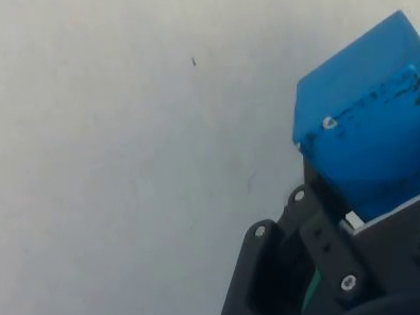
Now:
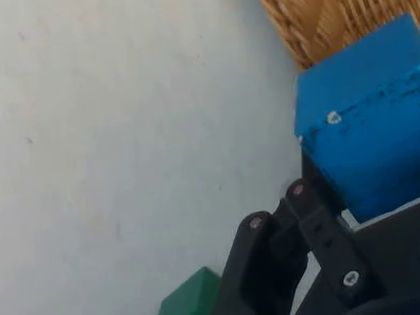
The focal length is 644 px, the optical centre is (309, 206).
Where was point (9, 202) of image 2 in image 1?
[143, 125]
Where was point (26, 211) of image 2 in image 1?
[159, 139]
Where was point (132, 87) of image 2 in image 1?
[328, 28]
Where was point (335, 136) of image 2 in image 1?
moved
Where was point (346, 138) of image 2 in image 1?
moved
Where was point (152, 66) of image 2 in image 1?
[358, 9]
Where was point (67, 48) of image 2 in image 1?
out of view
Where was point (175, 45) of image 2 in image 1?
out of view
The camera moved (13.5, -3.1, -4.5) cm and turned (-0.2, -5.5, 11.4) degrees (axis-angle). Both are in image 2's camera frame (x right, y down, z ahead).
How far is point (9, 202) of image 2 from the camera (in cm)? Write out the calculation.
Match in image 1: (143, 125)
Lens distortion: small
Corrected for the turn = (143, 125) rotated by (0.2, 5.5, -11.4) degrees = (195, 152)
Parallax in x = 195 - 9 = 186 px
Pixels from centre = 195 - 309 = -114 px
Depth = (focal length * move right - pixels from centre * move ahead) / parallax = (644 * 13.5 - (-114) * (-4.5)) / 186 = (8694 - 513) / 186 = 8181 / 186 = 44.0 cm
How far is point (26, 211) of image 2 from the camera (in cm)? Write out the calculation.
Match in image 1: (159, 139)
Lens distortion: small
Corrected for the turn = (159, 139) rotated by (0.2, 5.5, -11.4) degrees = (212, 162)
Parallax in x = 212 - 26 = 186 px
Pixels from centre = 212 - 309 = -97 px
Depth = (focal length * move right - pixels from centre * move ahead) / parallax = (644 * 13.5 - (-97) * (-4.5)) / 186 = (8694 - 436.5) / 186 = 8257.5 / 186 = 44.4 cm
